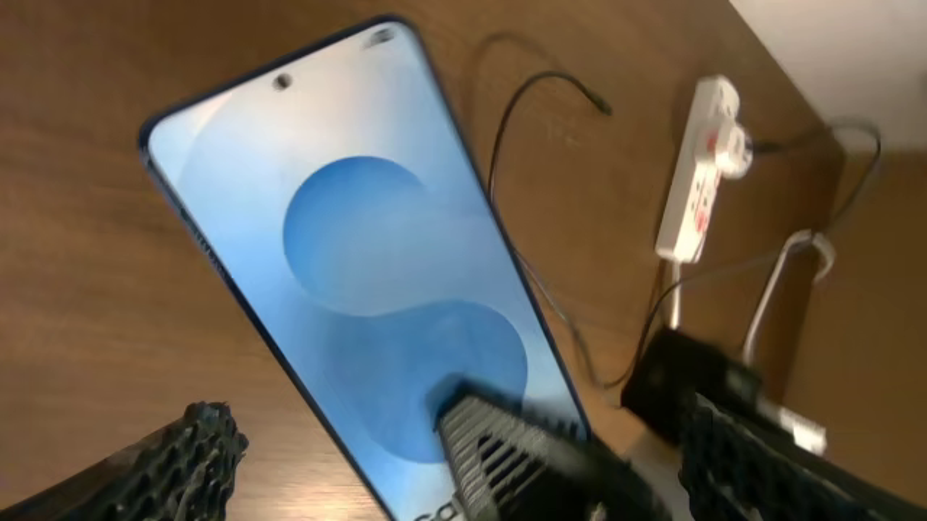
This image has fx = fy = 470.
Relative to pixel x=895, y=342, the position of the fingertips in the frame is lower.
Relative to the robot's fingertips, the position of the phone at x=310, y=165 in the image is higher.
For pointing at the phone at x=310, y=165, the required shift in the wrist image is up.
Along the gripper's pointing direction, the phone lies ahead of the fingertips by 0.048 m.
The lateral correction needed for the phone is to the left.
